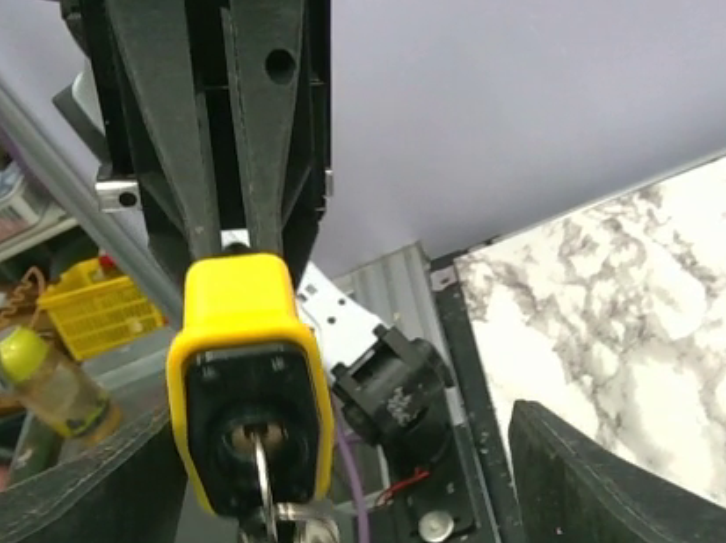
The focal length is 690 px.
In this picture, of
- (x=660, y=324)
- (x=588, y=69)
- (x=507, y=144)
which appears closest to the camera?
(x=660, y=324)

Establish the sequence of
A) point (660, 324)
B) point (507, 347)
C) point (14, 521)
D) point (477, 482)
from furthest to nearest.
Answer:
point (507, 347) > point (660, 324) > point (477, 482) > point (14, 521)

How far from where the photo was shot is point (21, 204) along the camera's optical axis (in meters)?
2.221

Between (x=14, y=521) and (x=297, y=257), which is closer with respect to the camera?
(x=14, y=521)

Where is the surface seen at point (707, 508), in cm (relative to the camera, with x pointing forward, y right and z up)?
(8.5, 4.4, -3.0)

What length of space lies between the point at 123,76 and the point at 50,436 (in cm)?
80.8

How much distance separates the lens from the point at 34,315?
209.1 centimetres

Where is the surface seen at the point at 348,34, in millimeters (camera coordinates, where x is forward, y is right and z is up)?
(692, -13, 230)

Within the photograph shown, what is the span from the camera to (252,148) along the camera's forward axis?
182 mm

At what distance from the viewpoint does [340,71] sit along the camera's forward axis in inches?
28.10

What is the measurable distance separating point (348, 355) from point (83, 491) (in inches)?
17.98

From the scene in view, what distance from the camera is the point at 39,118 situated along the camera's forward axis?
0.682 metres

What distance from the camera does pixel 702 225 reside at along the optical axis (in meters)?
0.699

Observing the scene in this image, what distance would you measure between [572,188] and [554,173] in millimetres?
35

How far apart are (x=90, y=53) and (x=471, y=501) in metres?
0.489

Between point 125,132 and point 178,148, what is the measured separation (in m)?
0.052

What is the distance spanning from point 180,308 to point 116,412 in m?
0.160

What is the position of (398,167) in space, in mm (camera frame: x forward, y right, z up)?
(794, 40, 116)

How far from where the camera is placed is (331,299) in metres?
0.558

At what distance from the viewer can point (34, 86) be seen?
2.200ft

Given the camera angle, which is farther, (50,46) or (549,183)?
(549,183)

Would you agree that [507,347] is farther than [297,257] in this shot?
Yes

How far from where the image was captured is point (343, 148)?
0.770m
